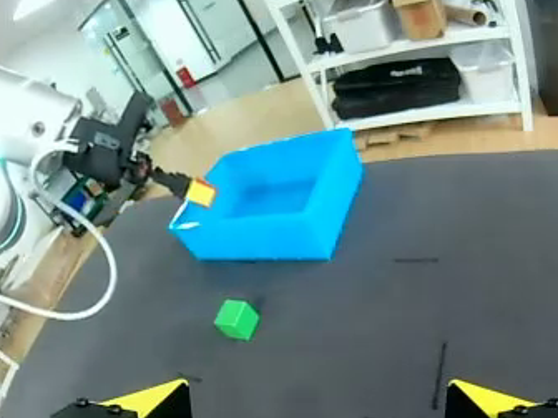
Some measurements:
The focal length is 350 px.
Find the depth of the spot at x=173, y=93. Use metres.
4.318 metres
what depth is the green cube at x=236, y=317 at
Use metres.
0.346 metres
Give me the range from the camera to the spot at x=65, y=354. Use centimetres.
51.1 centimetres
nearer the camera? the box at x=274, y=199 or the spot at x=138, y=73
the box at x=274, y=199
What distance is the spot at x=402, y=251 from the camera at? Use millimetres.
344 millimetres
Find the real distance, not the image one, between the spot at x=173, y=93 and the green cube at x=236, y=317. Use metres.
4.508 metres
